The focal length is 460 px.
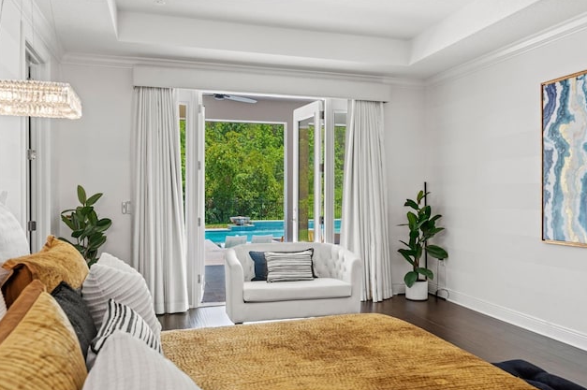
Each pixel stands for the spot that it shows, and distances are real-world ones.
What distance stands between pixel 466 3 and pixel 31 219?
4409 mm

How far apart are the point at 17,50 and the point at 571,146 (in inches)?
173

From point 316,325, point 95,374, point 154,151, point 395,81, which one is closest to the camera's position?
point 95,374

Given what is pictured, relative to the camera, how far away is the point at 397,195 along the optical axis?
19.7 ft

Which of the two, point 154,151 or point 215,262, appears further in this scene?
point 215,262

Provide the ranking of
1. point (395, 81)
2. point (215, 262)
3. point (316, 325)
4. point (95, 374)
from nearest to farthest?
point (95, 374)
point (316, 325)
point (395, 81)
point (215, 262)

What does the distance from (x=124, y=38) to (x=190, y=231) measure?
2.15 meters

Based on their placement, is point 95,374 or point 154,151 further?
point 154,151

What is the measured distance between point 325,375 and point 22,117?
9.82ft

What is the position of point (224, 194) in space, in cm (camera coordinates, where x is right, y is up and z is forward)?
(-175, 2, 1165)

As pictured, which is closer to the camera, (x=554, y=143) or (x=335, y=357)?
(x=335, y=357)

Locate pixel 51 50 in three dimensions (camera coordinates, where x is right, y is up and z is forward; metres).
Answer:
(-2.28, 1.37, 4.38)

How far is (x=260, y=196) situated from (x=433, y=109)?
6549mm

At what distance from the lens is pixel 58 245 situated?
218cm

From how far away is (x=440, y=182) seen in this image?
5834 mm

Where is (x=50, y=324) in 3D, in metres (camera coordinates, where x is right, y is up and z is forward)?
(-0.58, -0.31, 1.10)

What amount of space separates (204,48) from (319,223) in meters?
2.52

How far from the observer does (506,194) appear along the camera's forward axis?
15.4 ft

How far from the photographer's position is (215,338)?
6.95ft

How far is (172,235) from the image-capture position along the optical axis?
16.7 ft

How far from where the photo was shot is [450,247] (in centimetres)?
560

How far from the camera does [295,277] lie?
176 inches

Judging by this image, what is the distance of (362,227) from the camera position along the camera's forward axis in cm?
574
